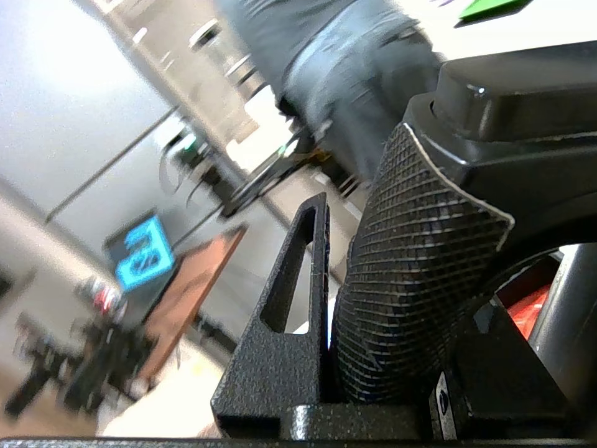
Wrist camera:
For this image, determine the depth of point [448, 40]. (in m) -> 1.019
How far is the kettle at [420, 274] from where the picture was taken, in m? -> 0.056
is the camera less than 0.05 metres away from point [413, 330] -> No
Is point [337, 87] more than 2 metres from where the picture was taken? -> No
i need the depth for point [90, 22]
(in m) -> 1.306
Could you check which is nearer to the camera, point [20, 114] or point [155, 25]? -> point [20, 114]
